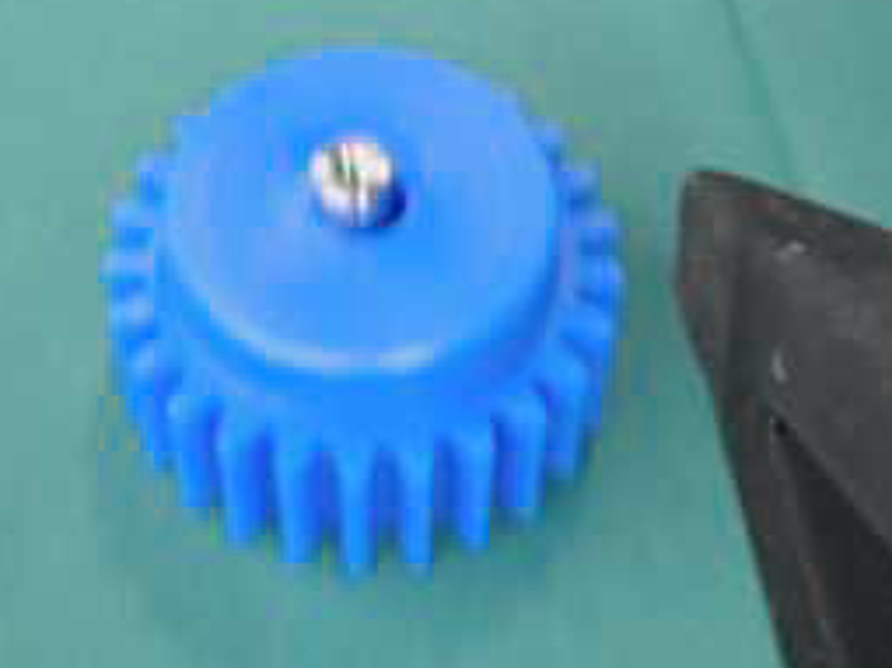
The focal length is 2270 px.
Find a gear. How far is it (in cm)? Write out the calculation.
Pixel: (362, 302)
Edge pixels: (106, 327), (622, 290)
Apparent span = √((622 − 106)² + (327 − 290)²) = 517 px
True span ≈ 7.8 cm
Distance from the camera = focal length × true span / apparent span = 2270 × 7.8 / 517 = 34.2 cm
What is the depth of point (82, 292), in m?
0.38
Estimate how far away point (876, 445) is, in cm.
12.2
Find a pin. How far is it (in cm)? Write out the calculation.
Pixel: (362, 183)
Edge pixels: (312, 192), (398, 174)
Apparent span = √((398 − 312)² + (192 − 174)²) = 88 px
True span ≈ 1.3 cm
Distance from the camera = focal length × true span / apparent span = 2270 × 1.3 / 88 = 33.5 cm
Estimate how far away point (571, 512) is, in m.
0.35
